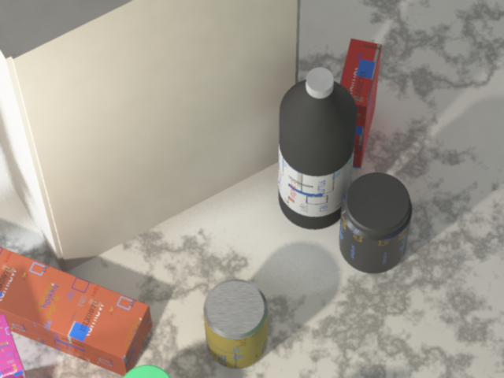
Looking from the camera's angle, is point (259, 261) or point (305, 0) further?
point (305, 0)

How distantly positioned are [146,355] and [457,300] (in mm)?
381

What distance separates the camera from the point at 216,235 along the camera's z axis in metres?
2.33

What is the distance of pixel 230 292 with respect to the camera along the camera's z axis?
2182 mm

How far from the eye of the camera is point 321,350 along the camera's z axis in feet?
7.44

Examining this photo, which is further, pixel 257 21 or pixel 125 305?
pixel 125 305

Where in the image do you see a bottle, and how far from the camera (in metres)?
(316, 150), 2.130 metres

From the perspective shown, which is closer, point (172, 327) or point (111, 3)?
point (111, 3)

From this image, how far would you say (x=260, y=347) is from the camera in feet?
7.30

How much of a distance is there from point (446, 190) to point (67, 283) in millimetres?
488

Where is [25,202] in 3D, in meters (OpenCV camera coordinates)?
(-0.276, 0.017, 2.314)

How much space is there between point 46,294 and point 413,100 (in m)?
0.54

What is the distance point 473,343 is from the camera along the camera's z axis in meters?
2.27

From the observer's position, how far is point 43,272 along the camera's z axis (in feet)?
7.34

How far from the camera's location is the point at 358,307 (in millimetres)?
2291

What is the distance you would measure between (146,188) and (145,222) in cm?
9.1

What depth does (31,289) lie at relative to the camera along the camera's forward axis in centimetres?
223.0

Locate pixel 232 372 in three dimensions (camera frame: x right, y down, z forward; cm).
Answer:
(-2.3, 21.9, 225.7)
